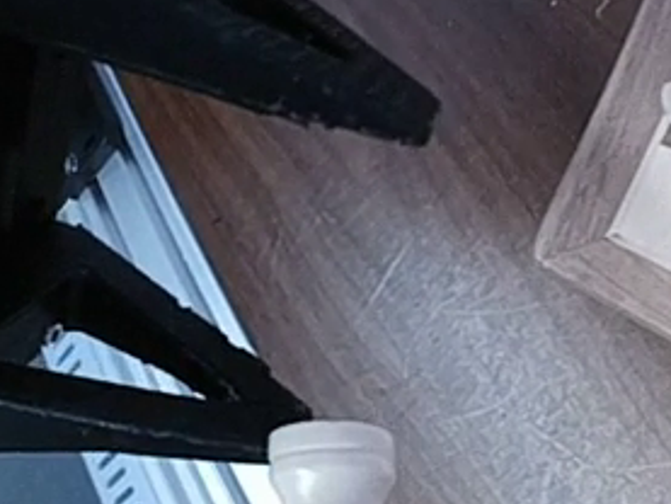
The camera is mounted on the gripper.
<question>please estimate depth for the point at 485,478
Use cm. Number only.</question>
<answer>28.6</answer>
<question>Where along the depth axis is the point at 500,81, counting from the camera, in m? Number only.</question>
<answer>0.303</answer>
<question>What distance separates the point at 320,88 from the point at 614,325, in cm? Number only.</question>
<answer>19.3</answer>
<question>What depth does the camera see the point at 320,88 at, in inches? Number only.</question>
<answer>4.1</answer>
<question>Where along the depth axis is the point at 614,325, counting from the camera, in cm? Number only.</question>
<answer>26.6</answer>
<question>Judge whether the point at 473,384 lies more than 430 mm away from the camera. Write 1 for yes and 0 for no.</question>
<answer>0</answer>
